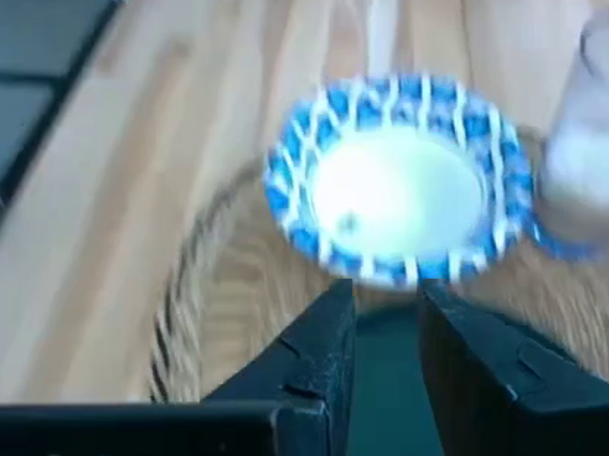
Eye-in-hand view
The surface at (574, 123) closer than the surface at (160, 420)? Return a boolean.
False

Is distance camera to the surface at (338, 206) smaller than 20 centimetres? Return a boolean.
False

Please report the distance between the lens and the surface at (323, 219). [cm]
35.4 centimetres.

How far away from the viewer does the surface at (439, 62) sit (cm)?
45.5 centimetres.

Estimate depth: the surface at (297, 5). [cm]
52.6 centimetres.

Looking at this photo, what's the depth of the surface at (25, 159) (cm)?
42.6 centimetres.

